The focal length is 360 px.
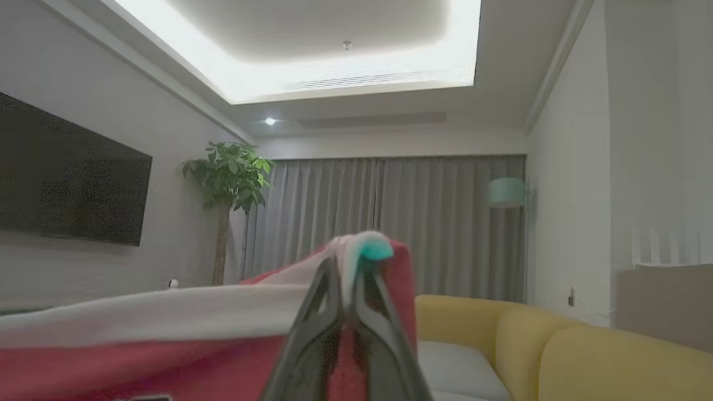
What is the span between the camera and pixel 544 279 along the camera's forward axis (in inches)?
102.07

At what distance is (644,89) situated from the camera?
5.420 feet

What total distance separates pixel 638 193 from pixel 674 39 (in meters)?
0.740

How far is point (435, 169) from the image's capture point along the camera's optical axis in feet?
12.573

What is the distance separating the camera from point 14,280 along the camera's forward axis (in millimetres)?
1876

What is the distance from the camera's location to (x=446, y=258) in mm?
3555

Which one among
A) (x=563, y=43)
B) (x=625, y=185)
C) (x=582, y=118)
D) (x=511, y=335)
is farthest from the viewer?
(x=563, y=43)

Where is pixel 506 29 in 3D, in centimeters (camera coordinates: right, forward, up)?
(94.6, 239.8, 107.3)

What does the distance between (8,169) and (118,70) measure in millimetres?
1115

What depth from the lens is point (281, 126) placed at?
4.240 meters

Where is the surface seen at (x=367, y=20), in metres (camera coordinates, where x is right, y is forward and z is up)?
(0.076, 2.645, 1.248)

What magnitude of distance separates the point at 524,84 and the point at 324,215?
7.384 feet

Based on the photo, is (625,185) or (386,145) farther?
(386,145)

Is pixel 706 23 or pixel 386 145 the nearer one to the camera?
pixel 706 23

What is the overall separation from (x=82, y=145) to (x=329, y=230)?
2301mm

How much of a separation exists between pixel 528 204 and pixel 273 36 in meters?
2.621

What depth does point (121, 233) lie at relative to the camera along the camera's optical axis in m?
2.485

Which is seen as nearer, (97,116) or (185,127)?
(97,116)

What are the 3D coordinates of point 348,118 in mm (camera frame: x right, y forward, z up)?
(-84, 3929, 856)

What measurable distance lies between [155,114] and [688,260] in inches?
136.54

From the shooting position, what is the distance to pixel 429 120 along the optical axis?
12.469 ft

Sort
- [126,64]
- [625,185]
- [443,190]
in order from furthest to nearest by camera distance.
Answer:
[443,190] > [126,64] > [625,185]

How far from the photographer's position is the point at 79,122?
2.316 meters
